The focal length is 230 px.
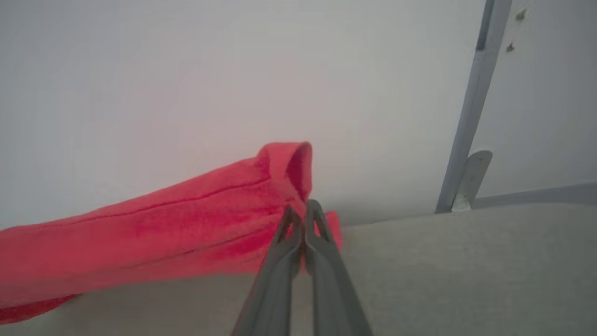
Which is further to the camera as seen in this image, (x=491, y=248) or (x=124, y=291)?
(x=124, y=291)

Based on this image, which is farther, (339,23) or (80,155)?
(80,155)

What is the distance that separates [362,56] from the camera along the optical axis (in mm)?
278

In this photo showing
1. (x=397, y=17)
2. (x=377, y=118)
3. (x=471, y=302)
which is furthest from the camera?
(x=377, y=118)

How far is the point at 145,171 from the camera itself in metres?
0.38

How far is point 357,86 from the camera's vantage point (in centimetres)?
30.3

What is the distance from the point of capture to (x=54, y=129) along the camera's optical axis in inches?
12.41

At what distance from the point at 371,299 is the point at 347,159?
0.22 m

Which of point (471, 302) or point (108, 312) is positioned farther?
point (108, 312)

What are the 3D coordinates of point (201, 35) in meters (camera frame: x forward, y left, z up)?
(0.254, 0.106, 0.146)

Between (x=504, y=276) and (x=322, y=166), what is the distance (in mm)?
262

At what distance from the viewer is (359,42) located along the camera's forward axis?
26.7 centimetres

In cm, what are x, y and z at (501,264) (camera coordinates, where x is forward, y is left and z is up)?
(20.6, -19.0, -9.1)

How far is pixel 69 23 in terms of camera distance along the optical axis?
0.23 m

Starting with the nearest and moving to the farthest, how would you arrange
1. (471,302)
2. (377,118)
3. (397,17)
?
1. (471,302)
2. (397,17)
3. (377,118)

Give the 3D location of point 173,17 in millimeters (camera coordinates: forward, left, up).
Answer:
(240, 131, 159)

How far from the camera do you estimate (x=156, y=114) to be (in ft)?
1.03

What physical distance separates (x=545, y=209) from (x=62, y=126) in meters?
0.61

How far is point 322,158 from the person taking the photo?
385 mm

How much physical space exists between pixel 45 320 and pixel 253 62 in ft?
1.49

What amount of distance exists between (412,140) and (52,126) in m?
0.53

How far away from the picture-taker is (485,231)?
0.761ft

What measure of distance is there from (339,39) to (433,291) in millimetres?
278
